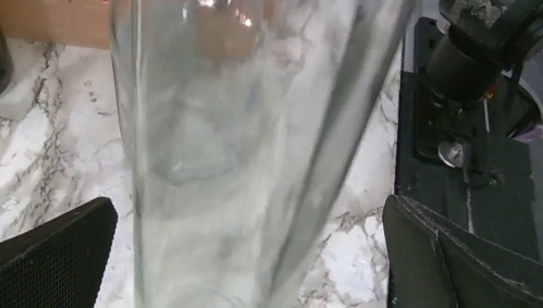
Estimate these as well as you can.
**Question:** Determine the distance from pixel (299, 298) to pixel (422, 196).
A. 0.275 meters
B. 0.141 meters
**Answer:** B.

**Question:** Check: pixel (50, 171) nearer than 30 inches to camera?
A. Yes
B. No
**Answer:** A.

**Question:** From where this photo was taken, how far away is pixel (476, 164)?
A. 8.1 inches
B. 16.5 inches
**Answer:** B.

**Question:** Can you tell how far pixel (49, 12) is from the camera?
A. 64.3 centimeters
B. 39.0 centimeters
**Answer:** B.

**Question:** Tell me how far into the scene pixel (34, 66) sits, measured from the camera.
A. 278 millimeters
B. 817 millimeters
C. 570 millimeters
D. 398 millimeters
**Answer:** D.

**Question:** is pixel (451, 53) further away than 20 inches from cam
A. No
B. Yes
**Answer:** A.

